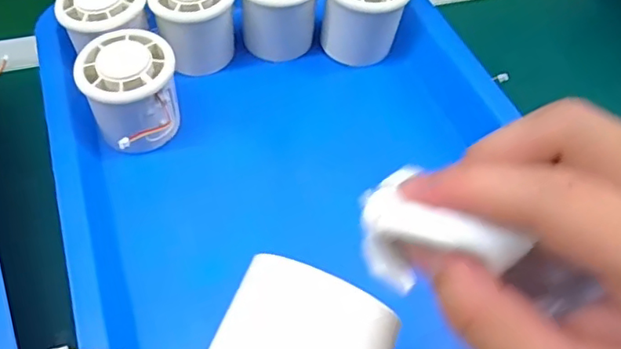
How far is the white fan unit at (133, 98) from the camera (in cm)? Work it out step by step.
Endpoints: (126, 29), (127, 153)
Physical size ≈ 7.5 cm
Size in pixels = √((127 − 126)² + (153 − 29)²) = 124 px
Focal length ≈ 570 px
Depth = focal length × physical size ÷ size in pixels = 570 × 7.5 ÷ 124 = 34.5 cm
